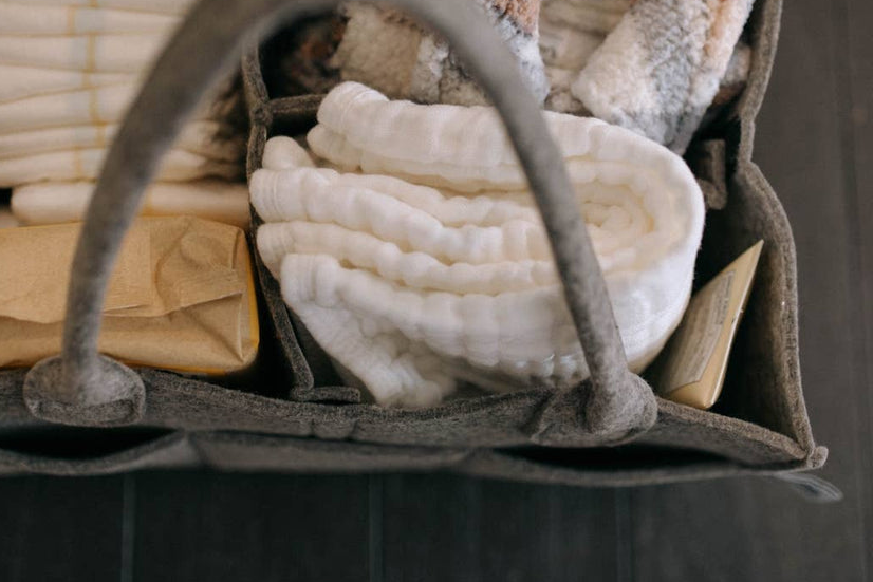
range to the white muslin blanket @ <464, 242> - 520 mm
depth of the point at <74, 355> - 487 mm
the point at <843, 243> depth value - 751 mm
lens-to-folded paper wrapping @ <141, 311> distance - 546 mm
